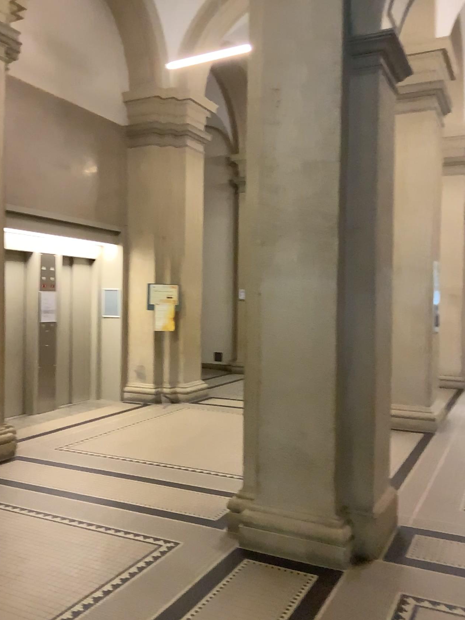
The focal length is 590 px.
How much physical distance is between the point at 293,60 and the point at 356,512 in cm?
285

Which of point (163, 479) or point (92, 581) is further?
point (163, 479)

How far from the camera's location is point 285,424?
372 centimetres

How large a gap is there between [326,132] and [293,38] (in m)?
0.65

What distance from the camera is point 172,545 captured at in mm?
3732

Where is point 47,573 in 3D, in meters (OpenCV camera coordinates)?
(-1.04, 1.49, 3.32)

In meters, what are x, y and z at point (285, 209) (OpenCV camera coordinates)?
(0.33, -0.64, 3.71)

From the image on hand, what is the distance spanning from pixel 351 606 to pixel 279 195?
7.78 ft

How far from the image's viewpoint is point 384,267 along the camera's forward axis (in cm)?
366

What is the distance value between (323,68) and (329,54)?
0.08 meters

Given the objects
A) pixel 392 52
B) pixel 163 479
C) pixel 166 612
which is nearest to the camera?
pixel 166 612

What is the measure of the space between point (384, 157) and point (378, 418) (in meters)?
1.64

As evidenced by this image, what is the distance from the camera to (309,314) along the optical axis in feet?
11.9

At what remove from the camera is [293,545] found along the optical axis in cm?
358

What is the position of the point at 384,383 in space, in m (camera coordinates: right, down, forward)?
(0.95, 0.46, 3.70)

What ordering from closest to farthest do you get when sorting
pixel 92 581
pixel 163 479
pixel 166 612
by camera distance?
pixel 166 612 < pixel 92 581 < pixel 163 479

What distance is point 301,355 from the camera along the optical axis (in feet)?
12.0

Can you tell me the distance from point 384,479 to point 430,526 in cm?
72

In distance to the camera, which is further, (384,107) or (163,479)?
(163,479)

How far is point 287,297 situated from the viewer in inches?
146

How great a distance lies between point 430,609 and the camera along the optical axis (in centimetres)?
303

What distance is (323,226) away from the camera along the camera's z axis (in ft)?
11.8
